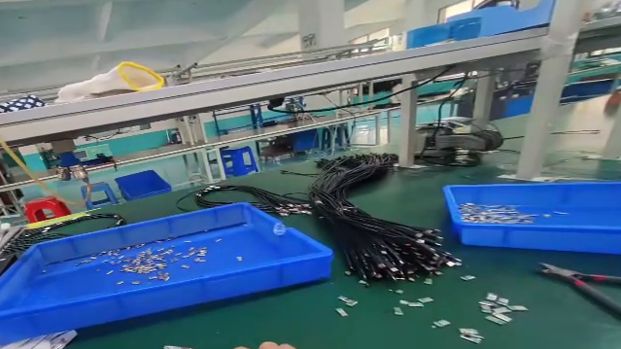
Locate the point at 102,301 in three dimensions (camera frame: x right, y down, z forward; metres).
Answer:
(-0.270, 0.231, 0.333)

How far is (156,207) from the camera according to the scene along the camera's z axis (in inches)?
38.48

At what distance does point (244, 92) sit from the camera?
0.56 m

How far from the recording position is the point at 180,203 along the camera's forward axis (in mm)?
999

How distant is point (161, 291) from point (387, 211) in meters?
0.83

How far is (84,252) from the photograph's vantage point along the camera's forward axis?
0.58 meters

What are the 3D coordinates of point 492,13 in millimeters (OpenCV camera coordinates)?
(361, -466, 955)

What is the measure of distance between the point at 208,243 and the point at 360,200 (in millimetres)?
640

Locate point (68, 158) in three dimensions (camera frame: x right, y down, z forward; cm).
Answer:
(-41.0, -5.0, 44.0)

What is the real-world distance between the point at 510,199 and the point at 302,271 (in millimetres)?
547

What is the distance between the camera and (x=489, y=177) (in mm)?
1097

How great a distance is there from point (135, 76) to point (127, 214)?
0.74 m

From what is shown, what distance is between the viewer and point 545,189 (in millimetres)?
843

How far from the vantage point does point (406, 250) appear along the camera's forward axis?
562 mm

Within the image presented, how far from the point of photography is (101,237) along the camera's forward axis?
61.7 centimetres

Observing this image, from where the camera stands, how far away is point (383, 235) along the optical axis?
583mm
